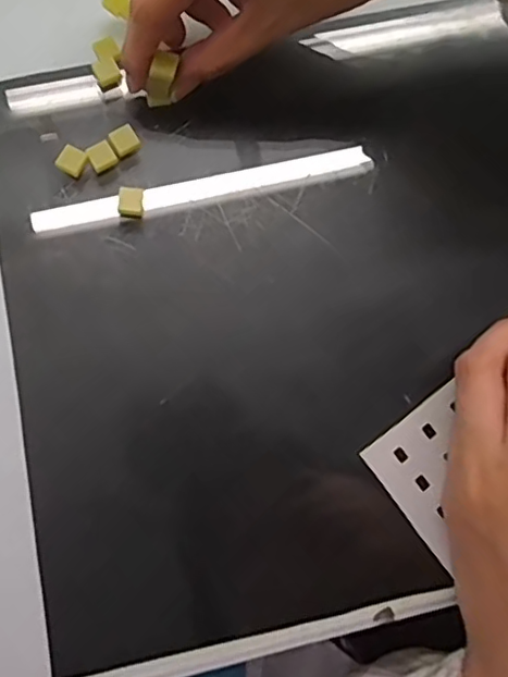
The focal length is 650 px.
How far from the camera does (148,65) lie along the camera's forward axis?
248 millimetres

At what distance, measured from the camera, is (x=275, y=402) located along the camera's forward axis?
57.0cm

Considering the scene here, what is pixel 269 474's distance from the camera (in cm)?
56.3

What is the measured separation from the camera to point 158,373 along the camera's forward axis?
556 millimetres

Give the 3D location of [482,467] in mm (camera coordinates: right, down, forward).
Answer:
(72, 39, 237)

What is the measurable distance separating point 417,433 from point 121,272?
0.336 metres

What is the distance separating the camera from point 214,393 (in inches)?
22.29

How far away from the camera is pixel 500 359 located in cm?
25.0

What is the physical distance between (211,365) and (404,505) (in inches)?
12.57

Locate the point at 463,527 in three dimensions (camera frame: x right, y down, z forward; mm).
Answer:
(67, 59, 243)

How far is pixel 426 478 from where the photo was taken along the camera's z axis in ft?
0.871

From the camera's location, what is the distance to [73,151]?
25.8 centimetres

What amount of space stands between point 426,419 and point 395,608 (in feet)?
0.221

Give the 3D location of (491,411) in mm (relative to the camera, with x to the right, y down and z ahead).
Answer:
(77, 21, 241)

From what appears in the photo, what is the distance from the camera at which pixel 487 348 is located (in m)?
0.253
